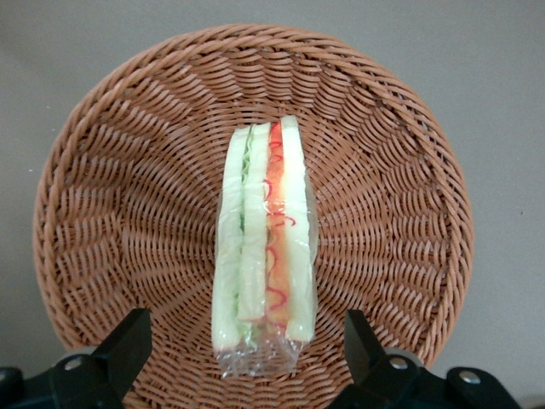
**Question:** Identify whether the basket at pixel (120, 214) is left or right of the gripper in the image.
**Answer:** Left.

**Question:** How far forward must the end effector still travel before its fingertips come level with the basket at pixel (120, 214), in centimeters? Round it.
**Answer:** Roughly 10 cm.

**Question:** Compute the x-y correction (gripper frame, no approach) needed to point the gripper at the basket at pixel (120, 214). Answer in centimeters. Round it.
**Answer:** Left by 11 cm; up by 3 cm.

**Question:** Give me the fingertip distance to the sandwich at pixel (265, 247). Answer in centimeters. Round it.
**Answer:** Roughly 3 cm.

